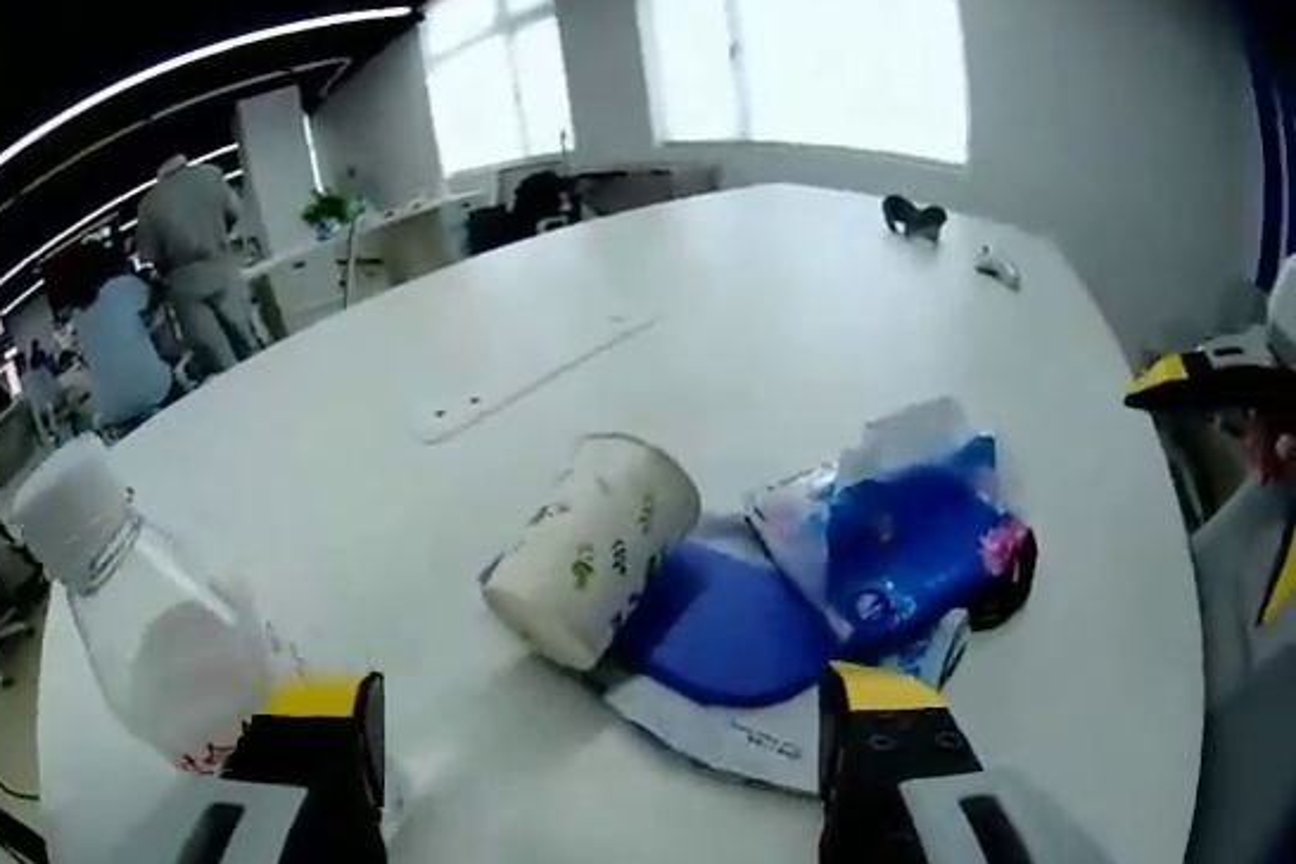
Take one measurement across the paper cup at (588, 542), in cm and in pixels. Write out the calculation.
Real size: about 4.8 cm
Edges: (541, 509), (644, 582)
Size in pixels = sqrt((644 - 541)^2 + (582 - 509)^2) = 126 px
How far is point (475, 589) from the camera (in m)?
0.261
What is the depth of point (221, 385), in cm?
65.4
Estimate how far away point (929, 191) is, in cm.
156.0
